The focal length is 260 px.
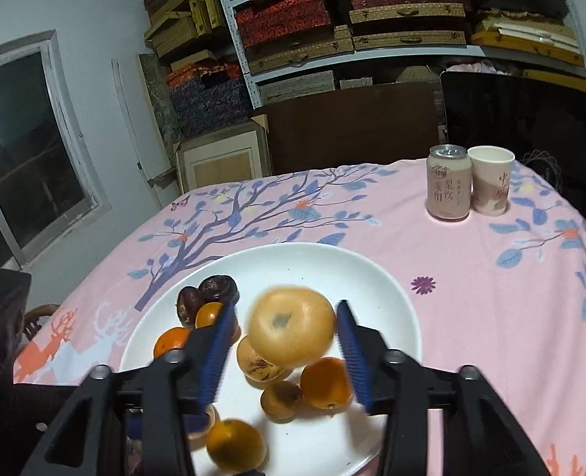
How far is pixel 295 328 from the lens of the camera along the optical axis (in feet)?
0.354

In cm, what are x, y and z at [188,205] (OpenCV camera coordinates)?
(-25.0, -7.8, 59.2)

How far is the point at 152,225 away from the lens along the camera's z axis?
543 millimetres

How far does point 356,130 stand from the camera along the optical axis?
3.702 ft

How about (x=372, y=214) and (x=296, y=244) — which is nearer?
(x=296, y=244)

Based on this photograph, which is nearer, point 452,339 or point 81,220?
point 452,339

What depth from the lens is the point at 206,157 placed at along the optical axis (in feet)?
4.582

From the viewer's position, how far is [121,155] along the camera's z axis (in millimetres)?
1202

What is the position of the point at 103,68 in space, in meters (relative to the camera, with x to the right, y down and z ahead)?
(-1.068, -0.972, 0.964)

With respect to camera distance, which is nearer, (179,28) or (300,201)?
(300,201)

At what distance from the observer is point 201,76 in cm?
133.9

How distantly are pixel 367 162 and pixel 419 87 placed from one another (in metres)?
0.447

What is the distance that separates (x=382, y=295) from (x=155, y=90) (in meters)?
1.751

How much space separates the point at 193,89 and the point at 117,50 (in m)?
0.596

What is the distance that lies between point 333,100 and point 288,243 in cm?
105.5

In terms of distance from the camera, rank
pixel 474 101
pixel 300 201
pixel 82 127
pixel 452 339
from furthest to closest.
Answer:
pixel 82 127, pixel 474 101, pixel 300 201, pixel 452 339

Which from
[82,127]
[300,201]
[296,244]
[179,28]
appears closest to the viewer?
[296,244]

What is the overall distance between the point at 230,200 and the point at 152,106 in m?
1.300

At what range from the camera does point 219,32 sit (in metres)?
1.168

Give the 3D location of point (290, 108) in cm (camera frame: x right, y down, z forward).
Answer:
(-1.1, -63.6, 118.5)

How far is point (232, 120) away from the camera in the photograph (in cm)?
139.3

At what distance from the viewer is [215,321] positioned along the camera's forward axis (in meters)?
0.099

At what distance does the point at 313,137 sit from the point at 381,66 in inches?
19.87
